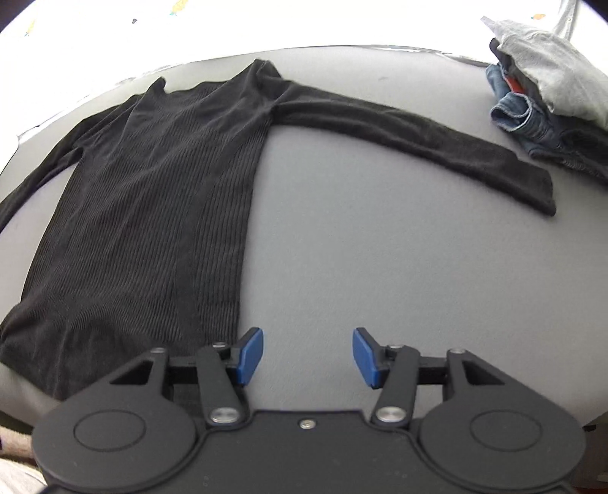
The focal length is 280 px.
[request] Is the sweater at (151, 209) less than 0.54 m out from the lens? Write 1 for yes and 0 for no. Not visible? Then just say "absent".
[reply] 1
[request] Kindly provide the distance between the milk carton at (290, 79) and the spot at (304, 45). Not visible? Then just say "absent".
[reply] absent
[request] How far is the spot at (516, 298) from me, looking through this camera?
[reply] Depth: 0.214 m.
